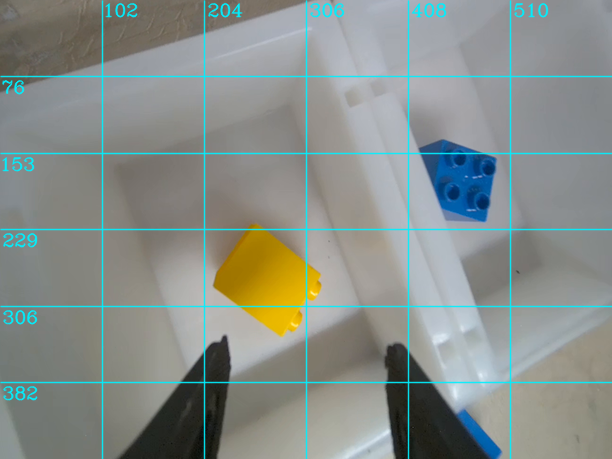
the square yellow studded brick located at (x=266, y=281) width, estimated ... 0.039 m
